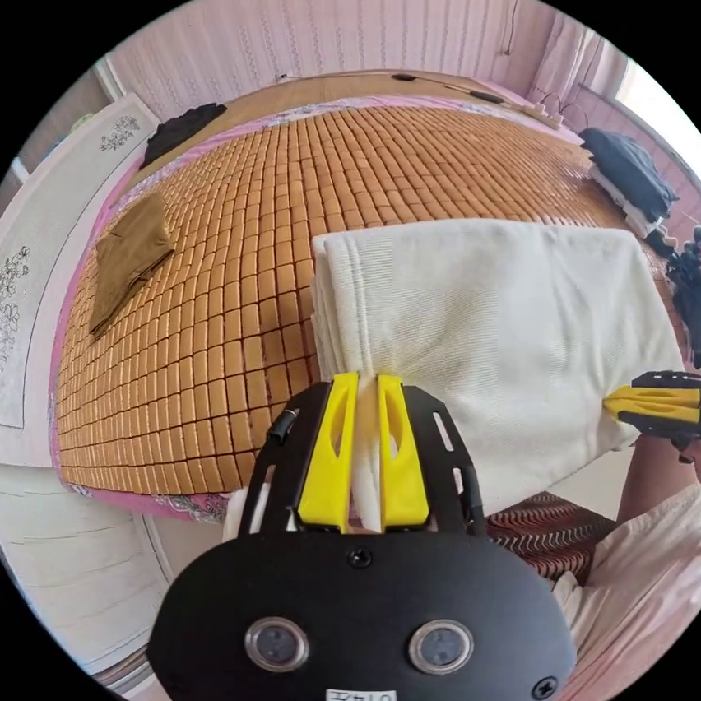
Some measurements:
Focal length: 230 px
[INFO] measured depth of point <215, 225>: 33.9 cm
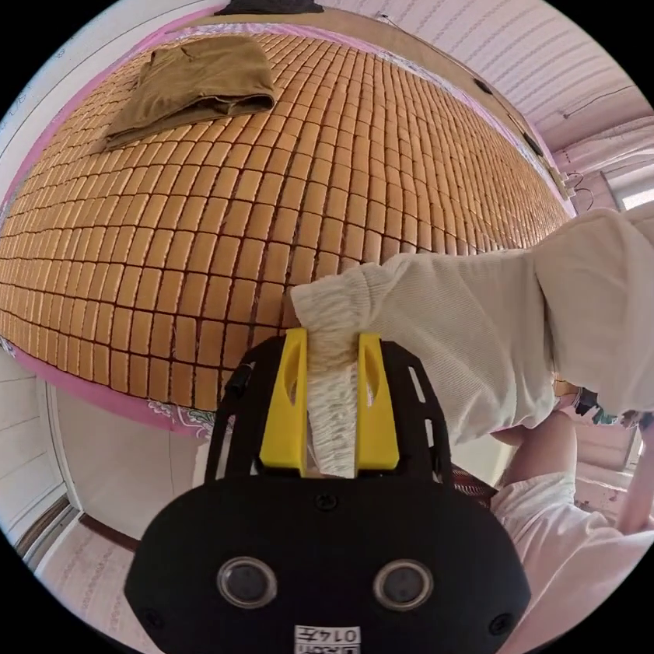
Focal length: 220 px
[INFO] measured depth of point <236, 194>: 19.6 cm
